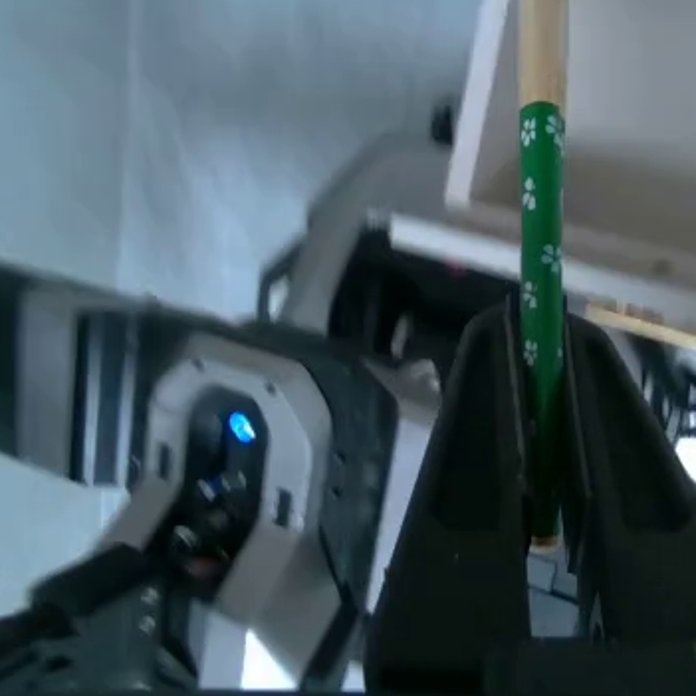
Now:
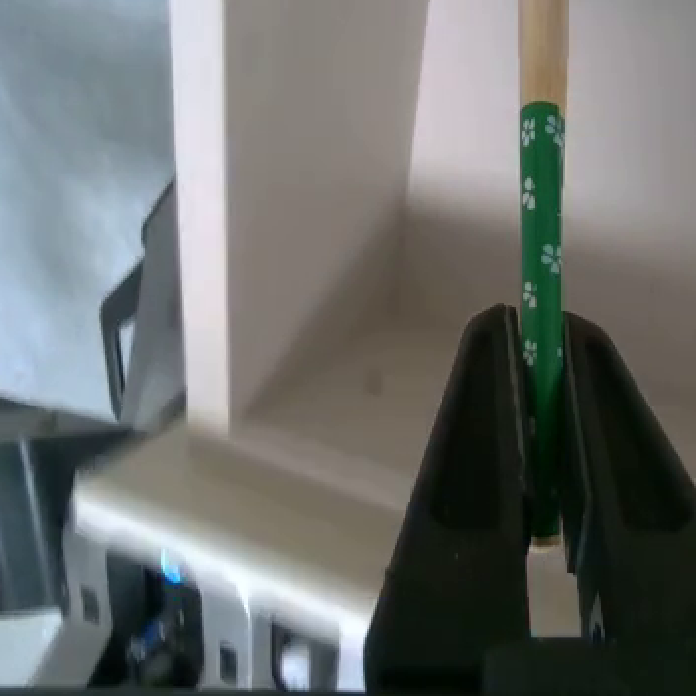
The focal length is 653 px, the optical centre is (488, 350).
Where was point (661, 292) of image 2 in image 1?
[682, 172]
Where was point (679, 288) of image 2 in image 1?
[692, 169]
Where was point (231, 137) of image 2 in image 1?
[498, 29]
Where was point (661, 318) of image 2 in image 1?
[682, 188]
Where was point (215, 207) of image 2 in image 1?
[487, 59]
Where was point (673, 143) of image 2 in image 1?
[689, 83]
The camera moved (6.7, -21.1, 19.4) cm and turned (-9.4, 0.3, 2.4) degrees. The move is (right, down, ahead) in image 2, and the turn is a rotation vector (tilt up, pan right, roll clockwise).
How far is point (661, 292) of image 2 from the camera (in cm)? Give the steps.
In image 1: (682, 172)
Lens distortion: small
With the camera's turn undone = (682, 172) rotated by (9.4, -0.3, -2.4) degrees = (680, 42)
Disparity in y = 42 - 292 = -250 px
Pixels from centre = 42 - 350 = -308 px
Depth = (focal length * move down - pixels from centre * move ahead) / disparity = (653 * (-21.1) - (-308) * 19.4) / (-250) = (-13778.3 - (-5975.2)) / (-250) = -7803.1 / (-250) = 31.2 cm
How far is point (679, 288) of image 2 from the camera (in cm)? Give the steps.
In image 1: (692, 169)
Lens distortion: small
With the camera's turn undone = (692, 169) rotated by (9.4, -0.3, -2.4) degrees = (690, 38)
Disparity in y = 38 - 288 = -250 px
Pixels from centre = 38 - 350 = -312 px
Depth = (focal length * move down - pixels from centre * move ahead) / disparity = (653 * (-21.1) - (-312) * 19.4) / (-250) = (-13778.3 - (-6052.8)) / (-250) = -7725.5 / (-250) = 30.9 cm
